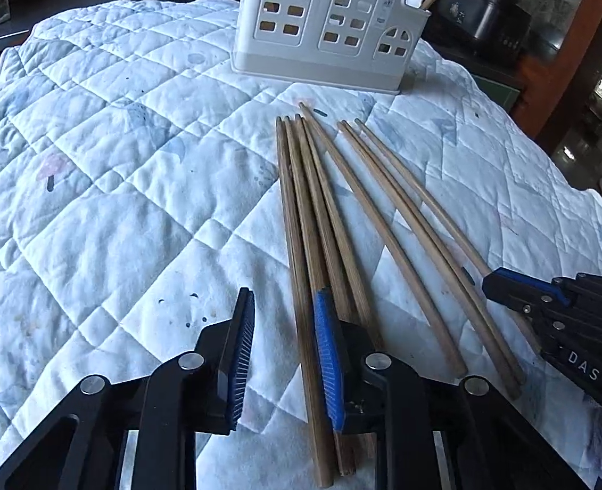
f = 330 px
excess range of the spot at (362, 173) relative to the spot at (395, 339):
2.9 inches
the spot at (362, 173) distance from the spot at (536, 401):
8.0 inches
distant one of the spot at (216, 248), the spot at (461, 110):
The spot at (461, 110)
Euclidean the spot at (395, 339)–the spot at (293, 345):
2.1 inches
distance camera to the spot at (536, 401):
5.9 inches
